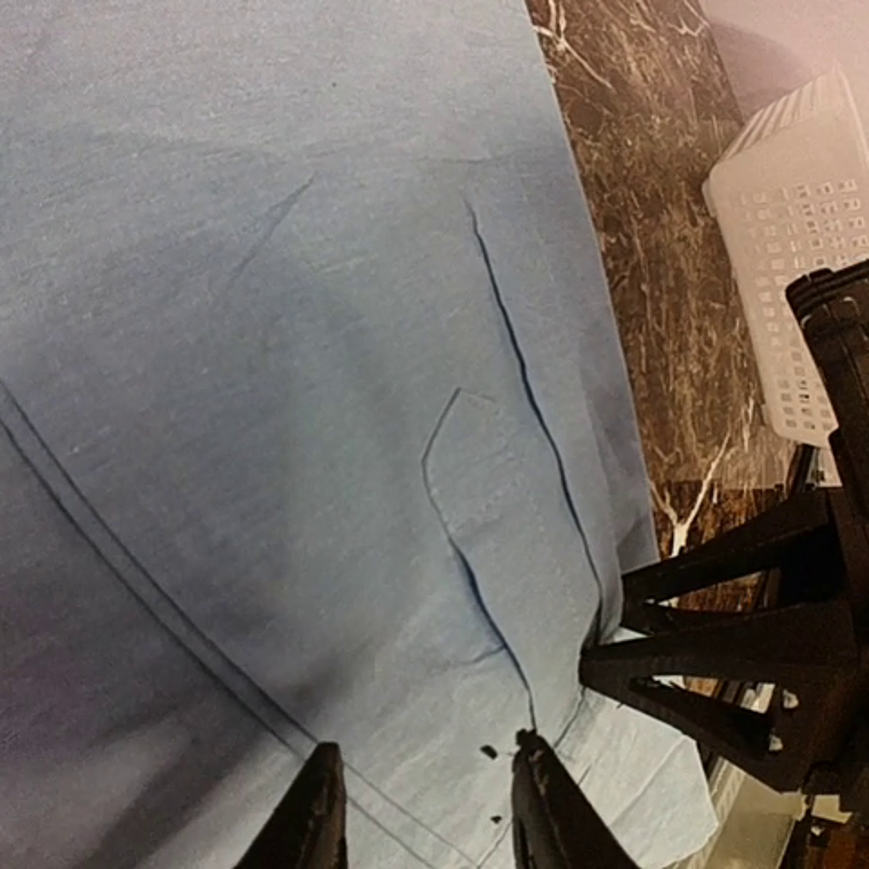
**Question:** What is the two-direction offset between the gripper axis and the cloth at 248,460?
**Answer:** left: 3.2 cm; up: 4.0 cm

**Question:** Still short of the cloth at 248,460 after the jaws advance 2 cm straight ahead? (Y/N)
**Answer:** Y

